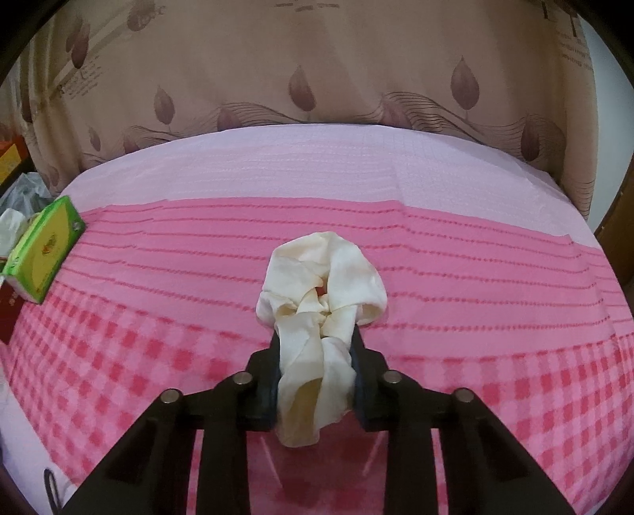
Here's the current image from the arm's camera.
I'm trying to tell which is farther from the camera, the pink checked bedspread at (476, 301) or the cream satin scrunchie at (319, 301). The pink checked bedspread is deeper.
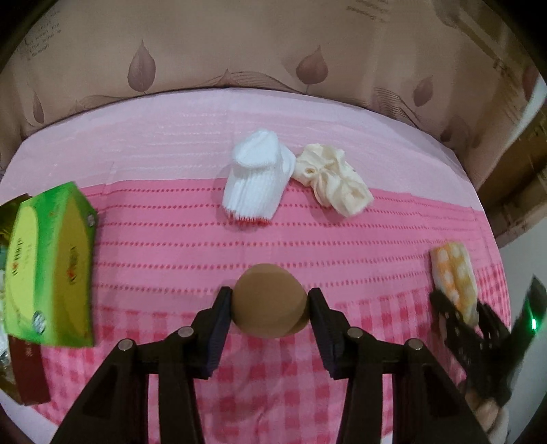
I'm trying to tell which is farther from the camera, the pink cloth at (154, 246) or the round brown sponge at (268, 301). The pink cloth is deeper.
